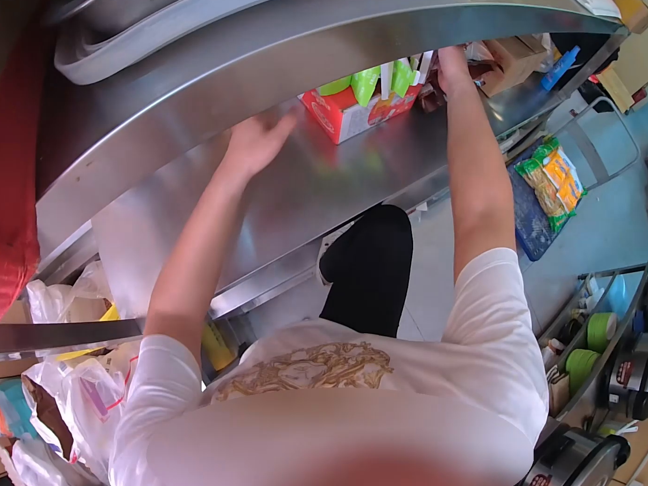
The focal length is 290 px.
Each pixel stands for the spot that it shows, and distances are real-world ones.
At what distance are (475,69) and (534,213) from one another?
1.454 meters

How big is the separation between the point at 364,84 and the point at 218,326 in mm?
1298

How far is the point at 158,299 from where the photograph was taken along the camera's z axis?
0.336m

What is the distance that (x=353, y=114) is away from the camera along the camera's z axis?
48.4cm

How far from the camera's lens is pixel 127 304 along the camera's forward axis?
494mm

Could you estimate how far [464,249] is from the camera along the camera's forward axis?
324mm

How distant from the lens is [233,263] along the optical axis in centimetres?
60.0

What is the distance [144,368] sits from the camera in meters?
0.256

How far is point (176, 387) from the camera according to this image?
0.842ft

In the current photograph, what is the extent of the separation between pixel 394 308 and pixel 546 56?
3.181 feet

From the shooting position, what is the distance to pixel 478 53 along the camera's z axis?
0.489 metres

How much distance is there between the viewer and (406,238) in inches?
21.54

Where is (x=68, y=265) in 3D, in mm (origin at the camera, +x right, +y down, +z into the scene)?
(-969, 93, 766)

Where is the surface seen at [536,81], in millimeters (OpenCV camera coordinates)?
(776, -575, 696)

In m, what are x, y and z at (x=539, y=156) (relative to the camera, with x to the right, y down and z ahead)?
(1.530, -0.597, 1.535)

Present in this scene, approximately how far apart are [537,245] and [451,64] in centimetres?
167.7
